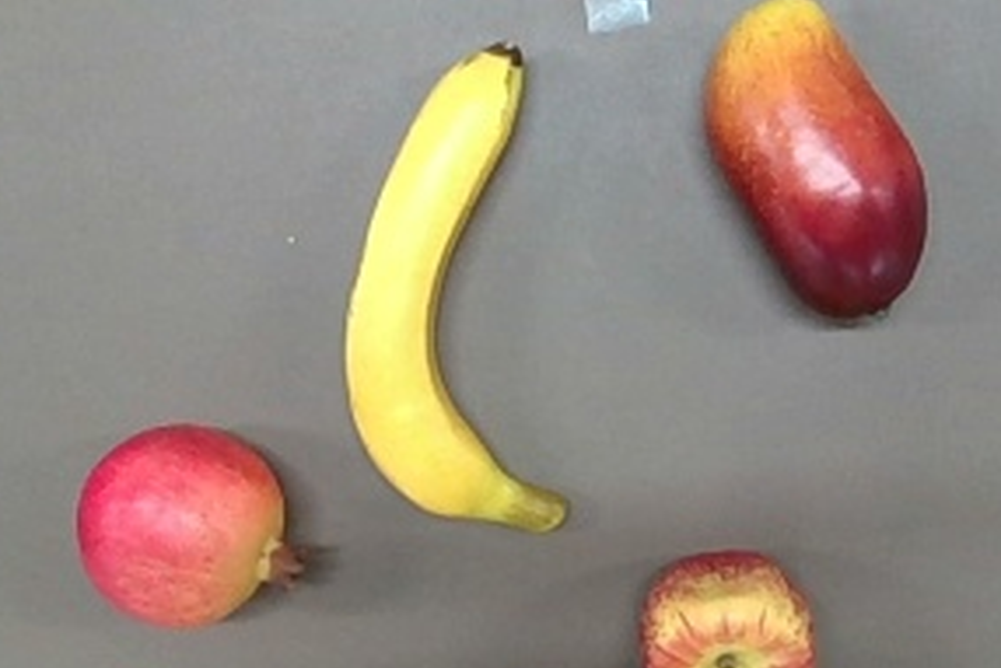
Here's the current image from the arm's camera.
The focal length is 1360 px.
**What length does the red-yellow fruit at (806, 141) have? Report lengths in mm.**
115 millimetres

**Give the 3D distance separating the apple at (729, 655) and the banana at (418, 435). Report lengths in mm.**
141 millimetres

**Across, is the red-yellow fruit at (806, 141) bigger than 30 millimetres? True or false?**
True

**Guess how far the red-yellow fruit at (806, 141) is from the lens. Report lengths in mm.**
479 millimetres

